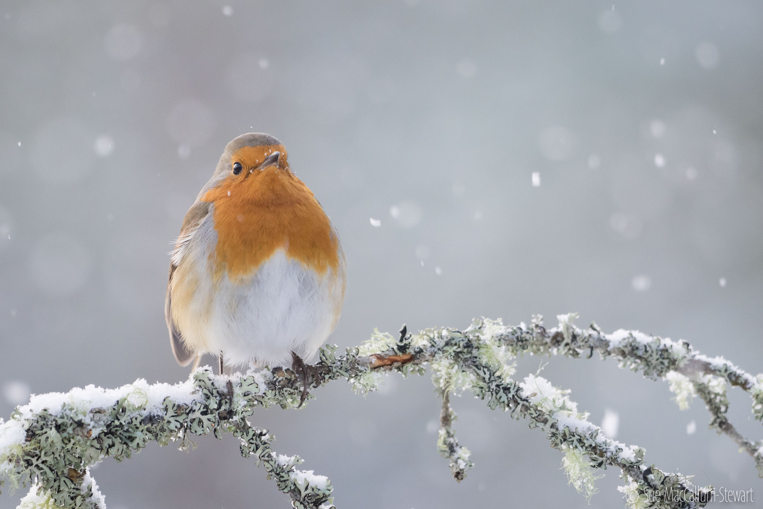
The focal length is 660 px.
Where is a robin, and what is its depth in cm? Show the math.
Location: (256, 266)
Edges: (246, 364), (262, 135)
Size in the image = sqrt((262 - 246)**2 + (364 - 135)**2) = 230 px
Real size ~ 9.3 cm
Depth = focal length * real size / size in the image = 660 * 9.3 / 230 = 26.7 cm
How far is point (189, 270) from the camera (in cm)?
27.3
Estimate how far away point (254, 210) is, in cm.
26.4
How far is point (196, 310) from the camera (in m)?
0.270
